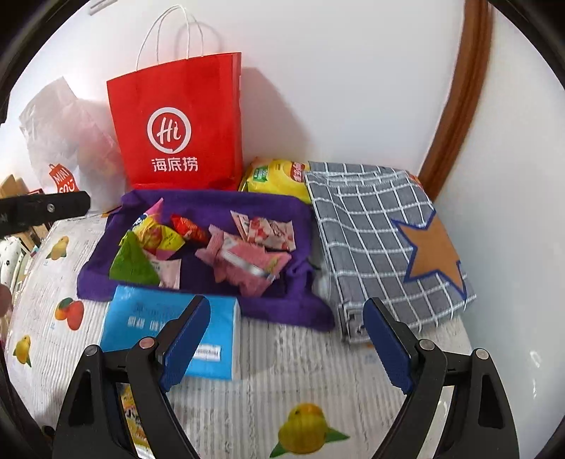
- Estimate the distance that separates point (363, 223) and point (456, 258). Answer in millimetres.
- ~192 millimeters.
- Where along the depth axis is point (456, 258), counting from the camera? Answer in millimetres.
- ~301 millimeters.
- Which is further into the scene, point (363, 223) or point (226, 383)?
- Point (363, 223).
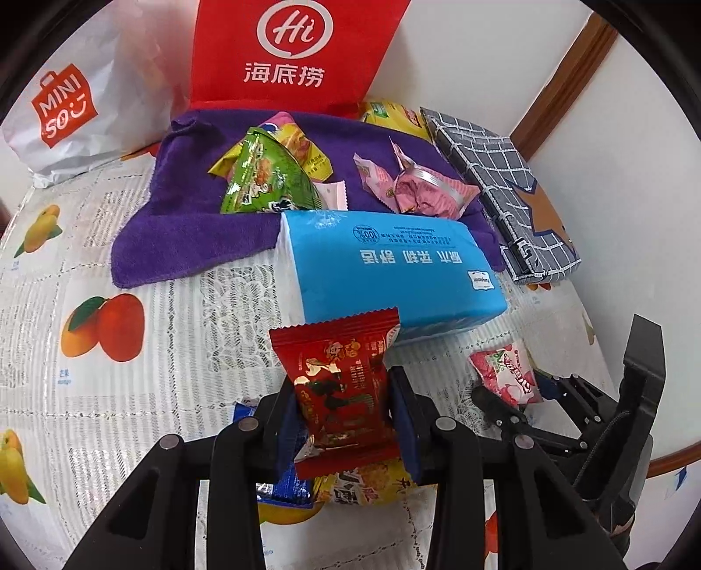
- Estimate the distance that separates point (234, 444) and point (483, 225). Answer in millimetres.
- ~299 millimeters.
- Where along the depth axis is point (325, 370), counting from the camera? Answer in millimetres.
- ~99 millimeters.
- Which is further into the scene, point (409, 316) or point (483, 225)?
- Point (483, 225).
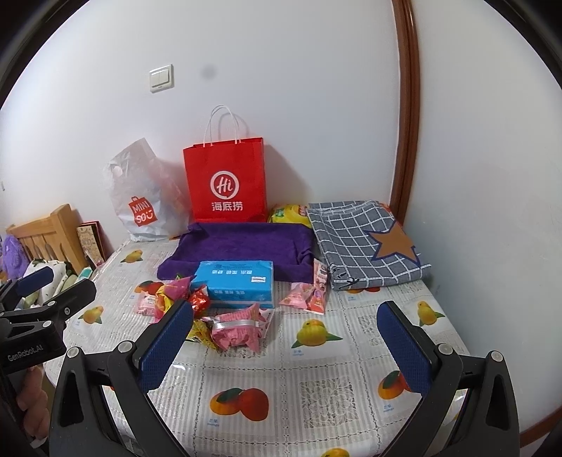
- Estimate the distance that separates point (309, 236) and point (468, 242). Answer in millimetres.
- ~427 millimeters.
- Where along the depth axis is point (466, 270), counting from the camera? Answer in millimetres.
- ~404 millimeters.
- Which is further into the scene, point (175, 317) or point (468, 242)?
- Point (468, 242).
